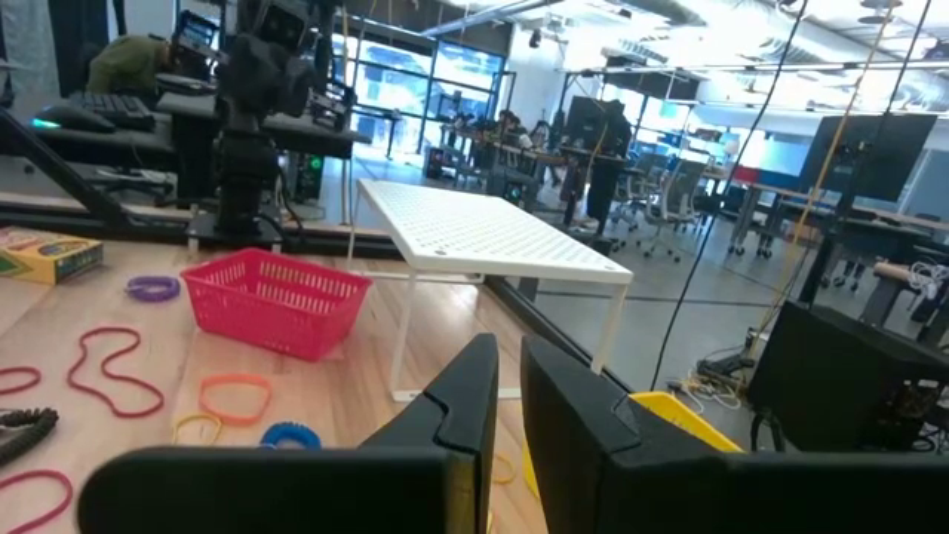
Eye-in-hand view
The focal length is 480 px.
The distance of the purple coil located at [150, 288] from the red basket located at [272, 301] is about 19.1 cm.
Of the red basket and the purple coil, the one in front from the camera's view is the red basket.
In reality, the red basket is 16.3 cm wide.
